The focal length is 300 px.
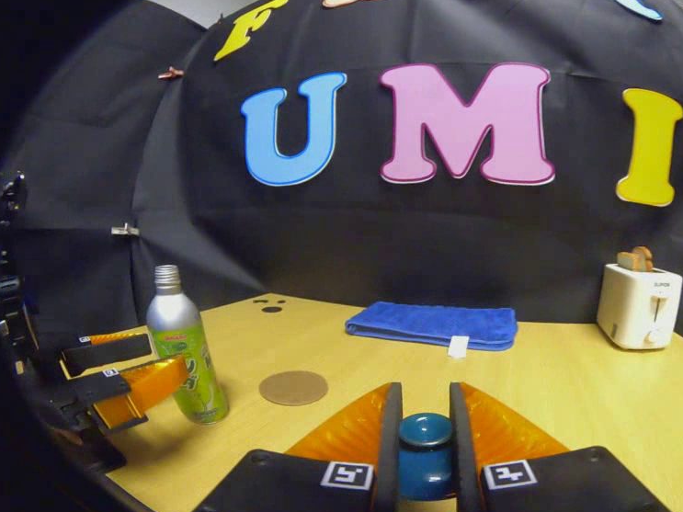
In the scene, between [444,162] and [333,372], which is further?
[444,162]

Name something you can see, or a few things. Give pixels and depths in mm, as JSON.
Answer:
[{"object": "teacup lid", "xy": [425, 453], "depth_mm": 83}]

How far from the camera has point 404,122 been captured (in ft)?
1.942

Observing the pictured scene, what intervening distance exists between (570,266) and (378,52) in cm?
75.0

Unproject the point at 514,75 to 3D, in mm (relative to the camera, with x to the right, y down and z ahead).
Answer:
(330, -450, 439)

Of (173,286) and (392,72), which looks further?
(392,72)

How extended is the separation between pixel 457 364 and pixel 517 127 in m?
0.546

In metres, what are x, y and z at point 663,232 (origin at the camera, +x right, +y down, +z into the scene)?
(0.698, -0.070, 0.356)

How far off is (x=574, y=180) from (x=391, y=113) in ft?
1.454

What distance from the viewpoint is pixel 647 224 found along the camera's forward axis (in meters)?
0.379

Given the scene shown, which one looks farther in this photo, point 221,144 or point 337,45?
point 221,144

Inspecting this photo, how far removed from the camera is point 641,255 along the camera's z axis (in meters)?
0.357

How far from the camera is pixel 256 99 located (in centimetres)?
73.2

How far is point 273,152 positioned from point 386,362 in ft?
2.135

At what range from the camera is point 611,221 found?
43.0 cm

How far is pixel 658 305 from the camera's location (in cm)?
28.0

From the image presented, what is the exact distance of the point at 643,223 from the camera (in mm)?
384

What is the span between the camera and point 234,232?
92.9cm
